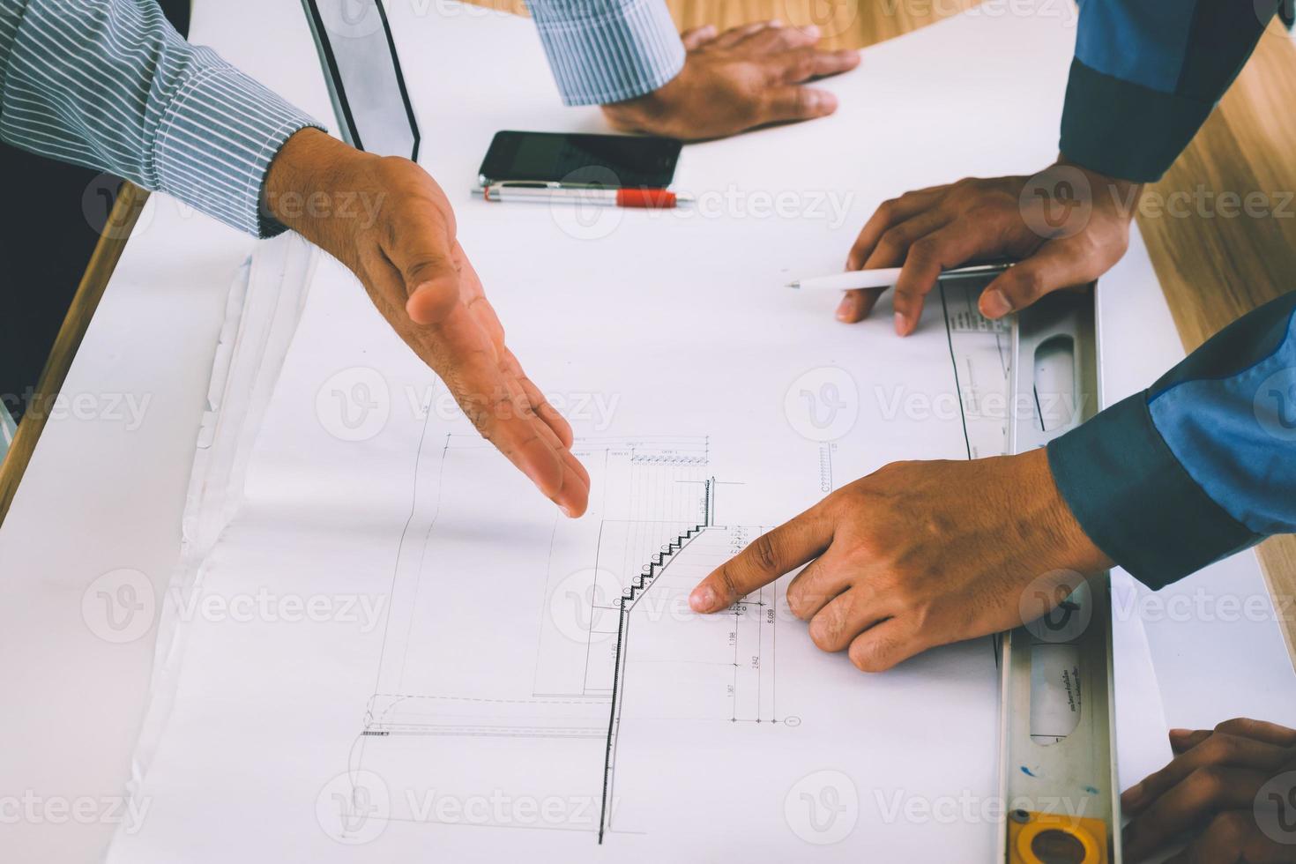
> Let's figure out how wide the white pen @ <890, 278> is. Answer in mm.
about 10 mm
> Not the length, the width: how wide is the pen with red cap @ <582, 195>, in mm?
about 10 mm
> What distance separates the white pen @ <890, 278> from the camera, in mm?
about 776 mm
